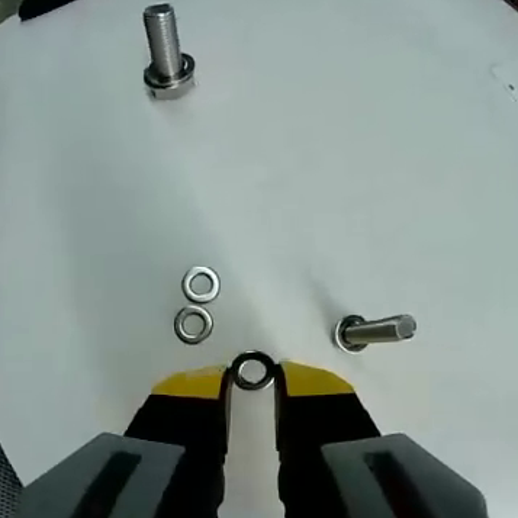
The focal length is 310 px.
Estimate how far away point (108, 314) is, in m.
0.149
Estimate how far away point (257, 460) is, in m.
0.124
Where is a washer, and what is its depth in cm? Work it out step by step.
Location: (189, 311)
Opposite edges: (179, 311), (205, 337)
Apparent size = √((205 − 179)² + (337 − 311)²) = 37 px
True size ≈ 1.8 cm
Distance = focal length × true size ÷ apparent size = 310 × 1.8 ÷ 37 = 15.1 cm
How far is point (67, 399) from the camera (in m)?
0.131
